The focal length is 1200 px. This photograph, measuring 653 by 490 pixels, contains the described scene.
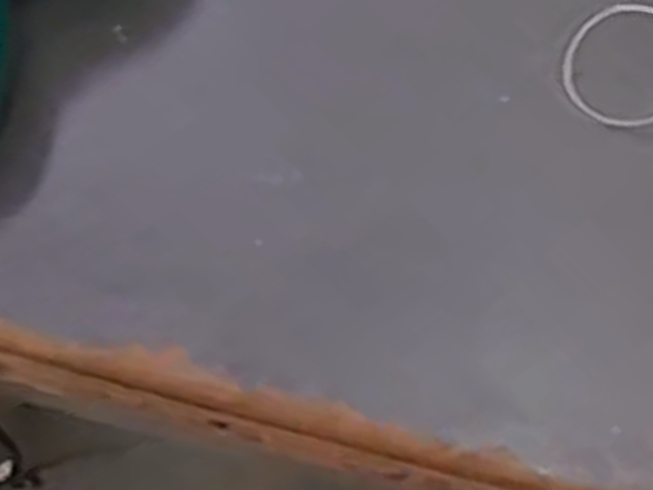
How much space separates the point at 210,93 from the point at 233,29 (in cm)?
4.7

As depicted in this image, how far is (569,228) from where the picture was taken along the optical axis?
729mm

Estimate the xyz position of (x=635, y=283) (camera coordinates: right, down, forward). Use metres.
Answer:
(0.189, 0.023, 0.733)

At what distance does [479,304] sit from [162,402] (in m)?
0.199

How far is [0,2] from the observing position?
2.479 ft

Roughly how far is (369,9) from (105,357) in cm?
30.6

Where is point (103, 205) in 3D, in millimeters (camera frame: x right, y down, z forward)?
(-132, -24, 716)

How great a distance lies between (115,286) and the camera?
2.327ft

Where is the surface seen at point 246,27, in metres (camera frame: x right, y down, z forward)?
(-0.054, -0.147, 0.806)

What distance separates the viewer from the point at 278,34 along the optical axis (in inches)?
32.19

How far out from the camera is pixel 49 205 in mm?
722

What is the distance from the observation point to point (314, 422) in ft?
2.201

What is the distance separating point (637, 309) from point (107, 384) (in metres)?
0.319

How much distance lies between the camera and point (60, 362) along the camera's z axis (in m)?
0.693

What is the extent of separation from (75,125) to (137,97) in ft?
0.145

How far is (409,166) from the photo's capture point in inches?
28.46

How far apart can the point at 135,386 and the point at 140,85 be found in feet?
0.675

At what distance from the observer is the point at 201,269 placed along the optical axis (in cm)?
71.5
